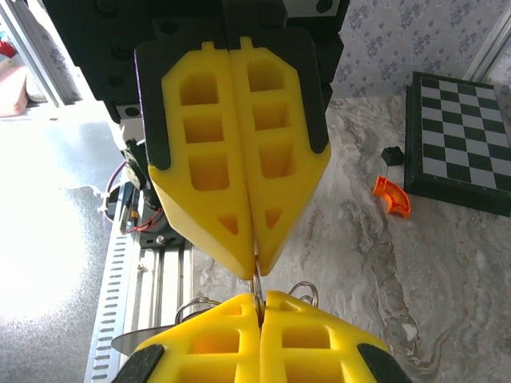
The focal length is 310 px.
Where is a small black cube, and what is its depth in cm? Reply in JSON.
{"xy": [391, 154], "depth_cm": 60.4}
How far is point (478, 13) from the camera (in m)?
0.686
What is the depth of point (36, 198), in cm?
54.4
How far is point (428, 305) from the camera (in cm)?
44.0
